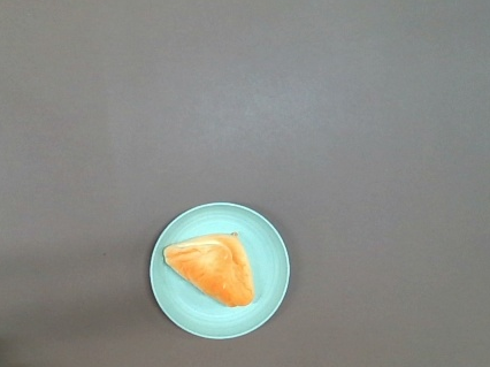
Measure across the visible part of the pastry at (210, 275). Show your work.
Real size ≈ 9.4 cm
Edges: (200, 237), (217, 300)
Apparent size = √((217 − 200)² + (300 − 237)²) = 65 px
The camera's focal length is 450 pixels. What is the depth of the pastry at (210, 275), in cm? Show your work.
Distance = focal length × real size ÷ apparent size = 450 × 9.4 ÷ 65 = 65.1 cm
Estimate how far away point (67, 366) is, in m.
0.67
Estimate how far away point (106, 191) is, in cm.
64.2
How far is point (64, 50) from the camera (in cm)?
61.9
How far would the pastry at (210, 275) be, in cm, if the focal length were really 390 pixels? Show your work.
Distance = focal length × real size ÷ apparent size = 390 × 9.4 ÷ 65 = 56.4 cm
